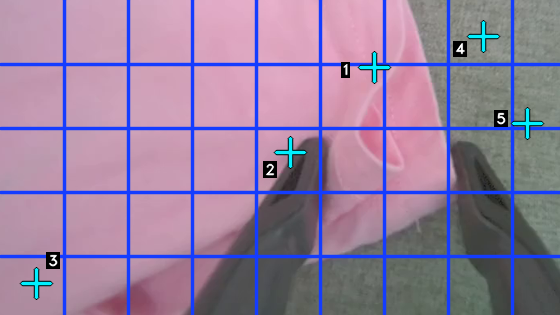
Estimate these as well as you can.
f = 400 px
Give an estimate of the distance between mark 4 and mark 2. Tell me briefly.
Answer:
Best guess: 59 mm.
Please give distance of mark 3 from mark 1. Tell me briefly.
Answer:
Close to 107 mm.
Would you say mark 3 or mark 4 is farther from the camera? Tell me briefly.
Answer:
Farther: mark 3
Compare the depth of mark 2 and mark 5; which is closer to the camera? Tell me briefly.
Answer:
mark 5
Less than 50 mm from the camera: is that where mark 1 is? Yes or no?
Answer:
No
